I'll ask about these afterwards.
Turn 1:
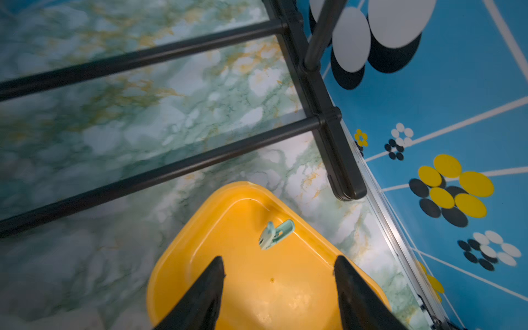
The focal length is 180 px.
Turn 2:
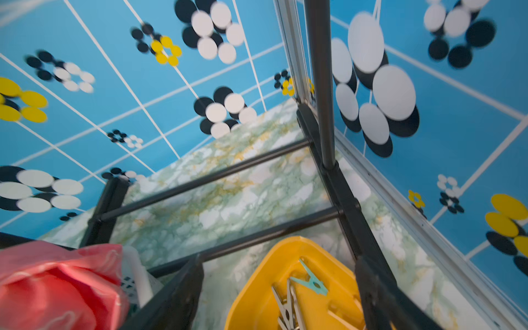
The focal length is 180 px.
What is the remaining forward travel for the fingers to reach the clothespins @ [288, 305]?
87 mm

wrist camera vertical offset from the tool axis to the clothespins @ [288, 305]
200 mm down

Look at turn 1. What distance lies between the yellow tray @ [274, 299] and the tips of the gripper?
194 mm

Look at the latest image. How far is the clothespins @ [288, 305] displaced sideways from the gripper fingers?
14 mm to the right

